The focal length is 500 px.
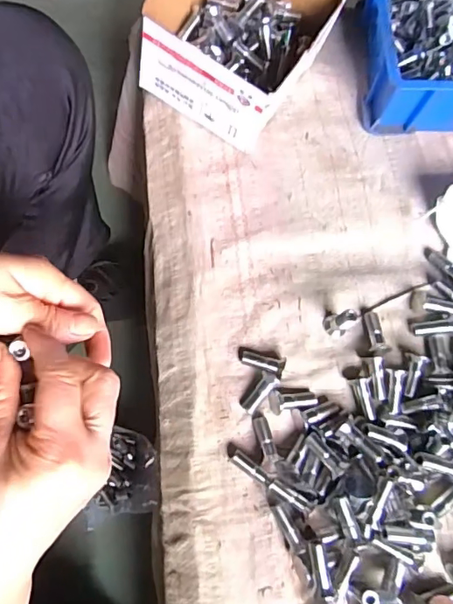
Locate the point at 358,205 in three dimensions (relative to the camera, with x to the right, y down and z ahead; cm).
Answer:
(12.1, -9.2, 49.3)

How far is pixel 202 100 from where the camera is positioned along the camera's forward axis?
0.450 meters

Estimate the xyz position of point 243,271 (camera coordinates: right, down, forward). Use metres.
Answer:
(0.013, -0.028, 0.450)

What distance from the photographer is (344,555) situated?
384mm

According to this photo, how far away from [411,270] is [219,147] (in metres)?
0.210

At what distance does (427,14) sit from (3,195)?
1.416 feet

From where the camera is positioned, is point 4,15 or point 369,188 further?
point 369,188

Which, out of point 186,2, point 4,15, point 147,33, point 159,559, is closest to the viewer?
point 4,15

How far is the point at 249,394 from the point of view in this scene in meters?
0.411

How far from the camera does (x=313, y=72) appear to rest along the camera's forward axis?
52.8 centimetres

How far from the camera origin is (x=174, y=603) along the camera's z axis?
0.383 meters

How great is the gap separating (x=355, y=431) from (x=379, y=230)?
0.633ft

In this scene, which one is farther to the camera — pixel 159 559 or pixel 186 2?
pixel 159 559

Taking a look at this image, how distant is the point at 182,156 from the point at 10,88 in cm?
16.6

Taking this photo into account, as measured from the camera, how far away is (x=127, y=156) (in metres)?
0.685

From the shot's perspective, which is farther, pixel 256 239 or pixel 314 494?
pixel 256 239

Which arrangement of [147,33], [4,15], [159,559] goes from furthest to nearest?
[159,559], [147,33], [4,15]

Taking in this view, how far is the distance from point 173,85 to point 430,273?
29.1 cm

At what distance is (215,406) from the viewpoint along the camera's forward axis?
0.407 m

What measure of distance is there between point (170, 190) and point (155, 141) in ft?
0.191

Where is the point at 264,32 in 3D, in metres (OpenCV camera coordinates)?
(0.033, -0.252, 0.468)

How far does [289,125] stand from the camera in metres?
0.507

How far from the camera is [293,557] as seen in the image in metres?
0.380
